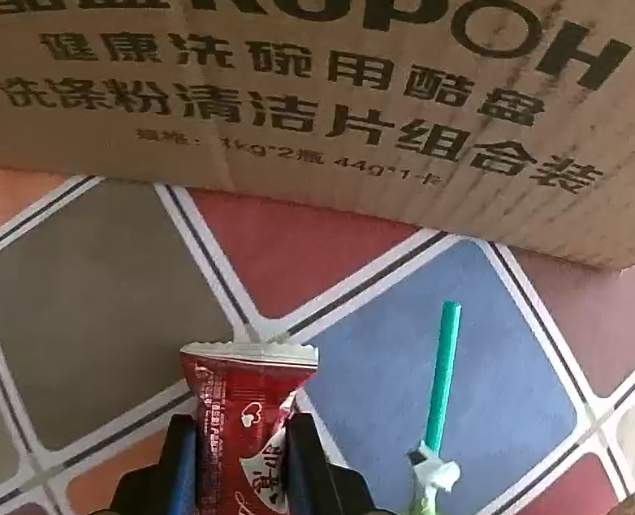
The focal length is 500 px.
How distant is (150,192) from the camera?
146 millimetres

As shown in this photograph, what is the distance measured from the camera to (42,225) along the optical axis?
0.466ft

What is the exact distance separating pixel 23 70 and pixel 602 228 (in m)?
0.139

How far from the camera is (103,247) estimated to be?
0.141 meters

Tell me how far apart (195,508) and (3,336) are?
0.083 meters

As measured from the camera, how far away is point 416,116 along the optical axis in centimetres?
8.8

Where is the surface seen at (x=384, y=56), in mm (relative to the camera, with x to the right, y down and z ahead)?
(11, -31, 73)

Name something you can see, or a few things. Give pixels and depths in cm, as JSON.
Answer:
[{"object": "red packet", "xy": [246, 426], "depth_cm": 10.6}, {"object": "green straw", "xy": [442, 375], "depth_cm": 9.4}]

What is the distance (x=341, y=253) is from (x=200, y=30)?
8.2 centimetres

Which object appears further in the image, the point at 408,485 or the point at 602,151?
the point at 408,485

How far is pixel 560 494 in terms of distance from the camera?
0.124 meters

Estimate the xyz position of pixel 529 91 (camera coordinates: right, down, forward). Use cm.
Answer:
(3.5, -2.7, 7.3)

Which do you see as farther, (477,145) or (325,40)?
(477,145)

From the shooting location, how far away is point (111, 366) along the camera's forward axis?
130mm

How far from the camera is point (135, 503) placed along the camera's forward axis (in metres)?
0.080

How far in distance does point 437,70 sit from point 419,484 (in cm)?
8.2

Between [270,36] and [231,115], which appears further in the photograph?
[231,115]

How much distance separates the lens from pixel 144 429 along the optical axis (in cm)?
12.5
